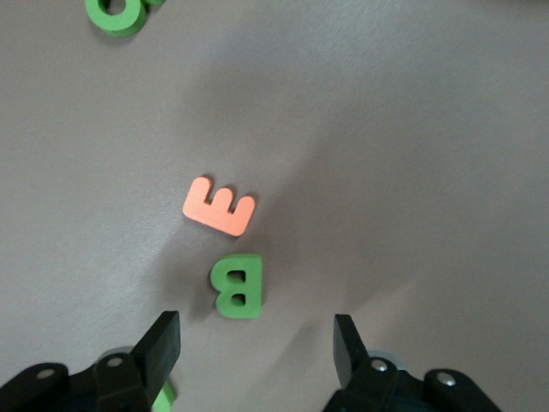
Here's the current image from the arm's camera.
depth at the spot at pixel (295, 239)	6.7 in
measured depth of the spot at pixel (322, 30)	6.3 in
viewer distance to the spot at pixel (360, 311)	7.0 in
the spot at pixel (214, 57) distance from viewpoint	6.3 in
